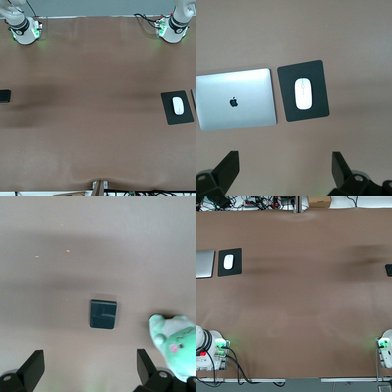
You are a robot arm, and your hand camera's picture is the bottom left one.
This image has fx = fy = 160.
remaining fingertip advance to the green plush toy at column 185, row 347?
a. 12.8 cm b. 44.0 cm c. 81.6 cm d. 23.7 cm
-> a. 12.8 cm
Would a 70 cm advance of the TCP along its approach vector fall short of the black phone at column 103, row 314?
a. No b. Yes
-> a. No
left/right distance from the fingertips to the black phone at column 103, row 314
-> 2.0 cm right
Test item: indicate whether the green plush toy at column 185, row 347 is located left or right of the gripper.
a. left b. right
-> b. right
